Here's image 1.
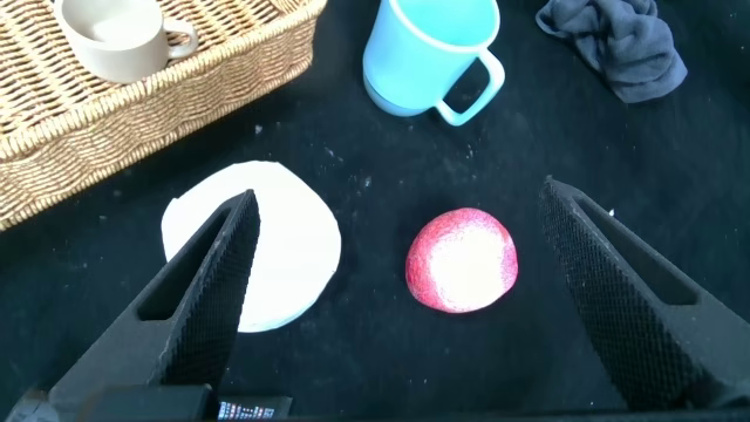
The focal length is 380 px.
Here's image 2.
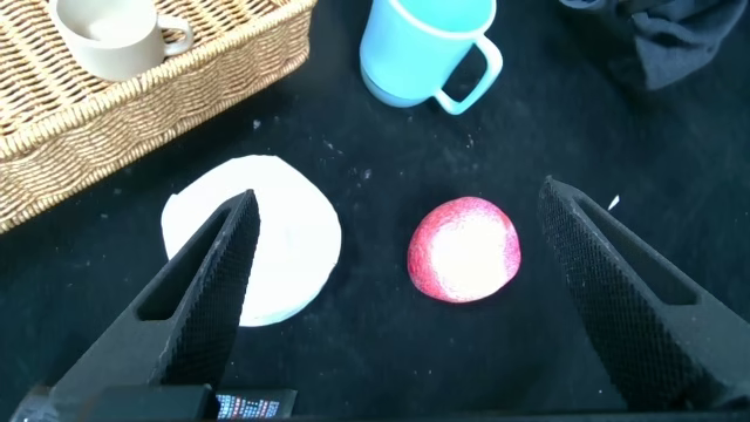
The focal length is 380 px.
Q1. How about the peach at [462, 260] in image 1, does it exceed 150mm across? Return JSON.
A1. {"value": false}

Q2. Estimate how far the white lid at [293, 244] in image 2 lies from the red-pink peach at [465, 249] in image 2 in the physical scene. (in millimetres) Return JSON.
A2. {"value_mm": 104}

